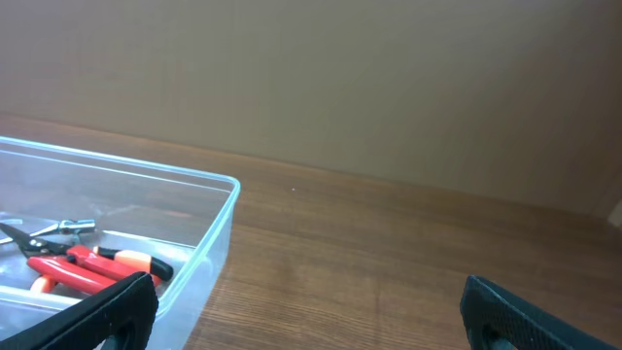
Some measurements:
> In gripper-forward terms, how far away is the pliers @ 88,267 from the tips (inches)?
6.3 inches along the approach axis.
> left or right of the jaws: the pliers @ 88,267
Left, as far as I can tell.
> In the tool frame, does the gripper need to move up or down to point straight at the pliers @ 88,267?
Move down.
